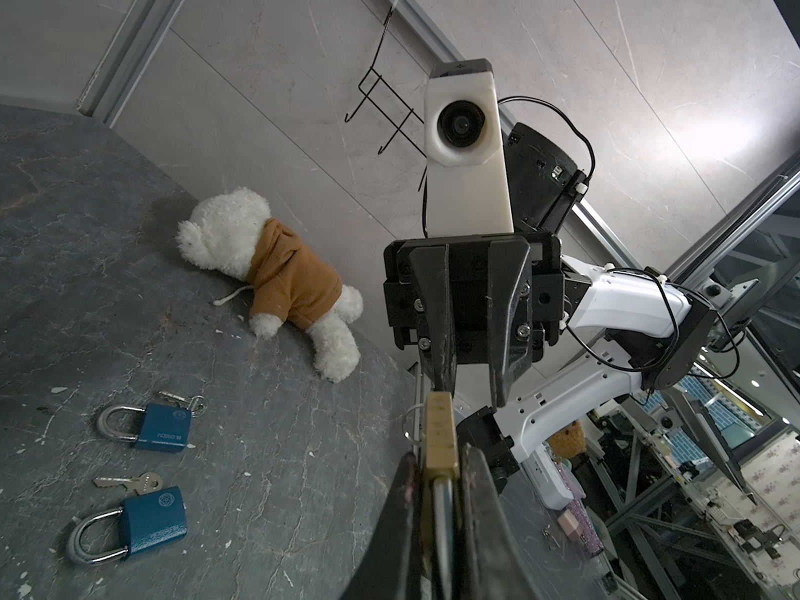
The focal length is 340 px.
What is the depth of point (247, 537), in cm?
29.2
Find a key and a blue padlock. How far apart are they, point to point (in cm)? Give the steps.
Key: pixel (145, 484), depth ≈ 26.6 cm
Blue padlock: pixel (152, 523), depth ≈ 24.3 cm
Offset across the image ≈ 2.9 cm
Depth offset = 26.6 - 24.3 = 2.3 cm
Total distance = sqrt(offset across the image^2 + depth offset^2) = sqrt(2.9^2 + 2.3^2) = 3.7 cm
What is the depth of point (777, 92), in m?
0.637
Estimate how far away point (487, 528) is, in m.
0.066
